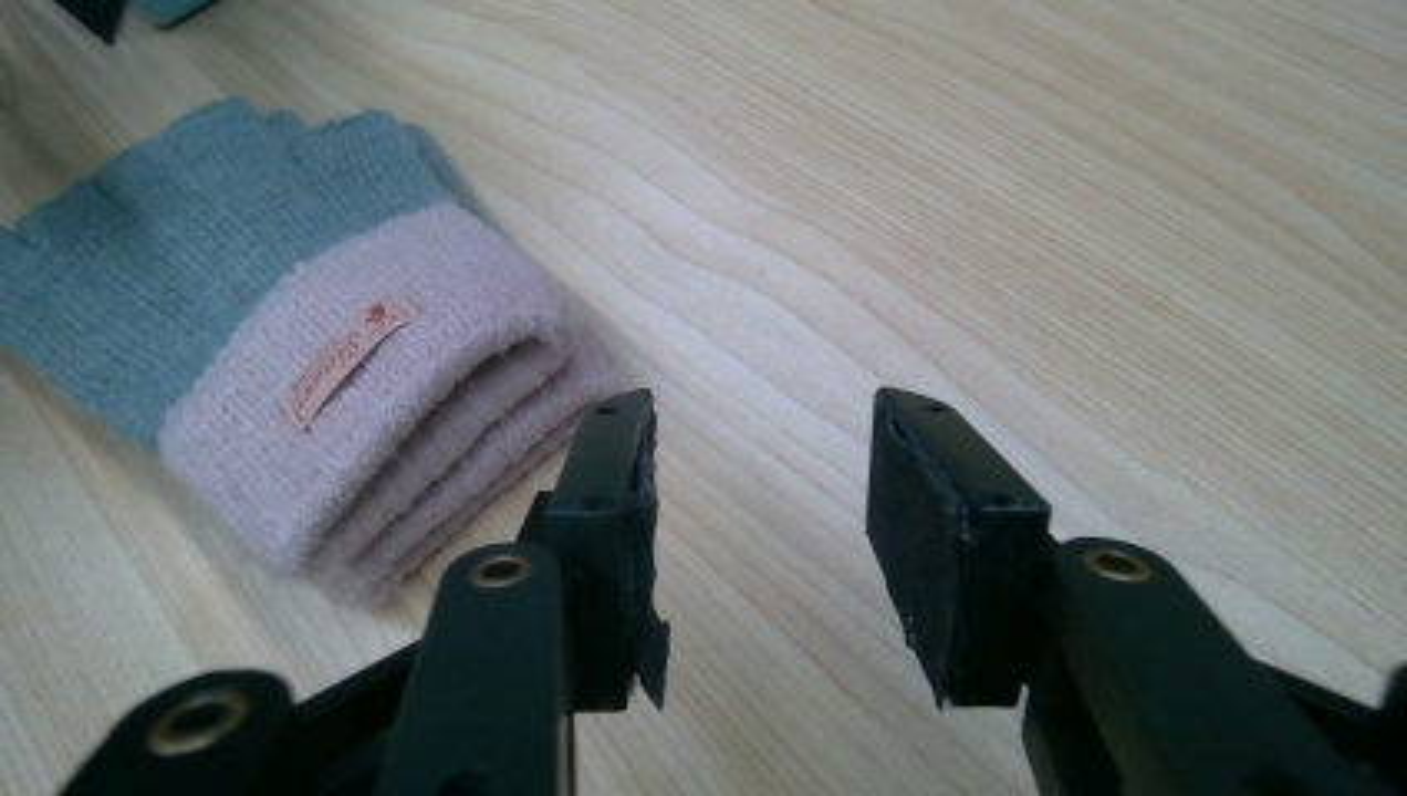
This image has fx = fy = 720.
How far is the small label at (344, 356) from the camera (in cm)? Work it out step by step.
Physical span ~ 3.1 cm
Endpoints: (290, 415), (399, 299)
Span in the image = sqrt((399 - 290)**2 + (415 - 299)**2) = 159 px
Distance from the camera = focal length * physical span / span in the image = 720 * 3.1 / 159 = 14.0 cm
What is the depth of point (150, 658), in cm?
15.3
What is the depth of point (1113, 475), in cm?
16.2
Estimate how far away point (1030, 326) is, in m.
0.180
